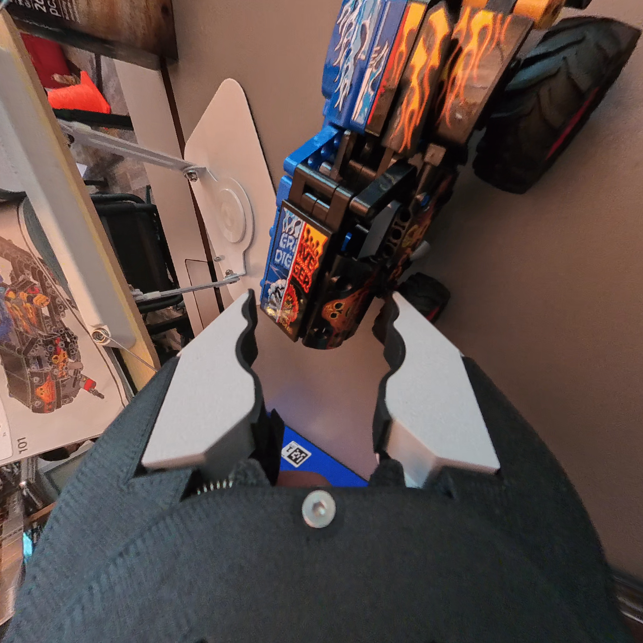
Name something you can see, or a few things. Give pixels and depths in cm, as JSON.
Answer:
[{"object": "white stand", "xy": [226, 174], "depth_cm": 31.8}, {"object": "manual", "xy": [41, 330], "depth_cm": 20.0}, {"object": "truck", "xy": [382, 191], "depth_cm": 10.2}]

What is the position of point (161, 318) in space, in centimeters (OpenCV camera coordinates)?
(-172.0, -2.7, 289.6)

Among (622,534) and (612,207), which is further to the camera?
(622,534)

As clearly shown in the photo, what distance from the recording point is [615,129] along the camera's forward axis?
0.393ft

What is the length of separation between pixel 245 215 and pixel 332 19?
7.05 inches

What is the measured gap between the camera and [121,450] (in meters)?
0.062

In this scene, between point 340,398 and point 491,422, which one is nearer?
point 491,422

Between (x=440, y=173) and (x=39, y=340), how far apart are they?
11.26 inches

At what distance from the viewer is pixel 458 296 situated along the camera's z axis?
0.621ft

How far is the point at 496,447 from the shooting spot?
2.48 inches

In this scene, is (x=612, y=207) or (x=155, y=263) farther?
(x=155, y=263)

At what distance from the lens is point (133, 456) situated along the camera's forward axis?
2.42 inches

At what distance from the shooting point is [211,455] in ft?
0.205

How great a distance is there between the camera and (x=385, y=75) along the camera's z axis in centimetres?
9.6

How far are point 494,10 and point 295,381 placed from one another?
0.356 m

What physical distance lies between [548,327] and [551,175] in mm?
83

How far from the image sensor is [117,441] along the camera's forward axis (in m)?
0.064

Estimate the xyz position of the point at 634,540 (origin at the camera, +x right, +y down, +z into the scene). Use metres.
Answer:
(0.193, 0.135, 0.166)
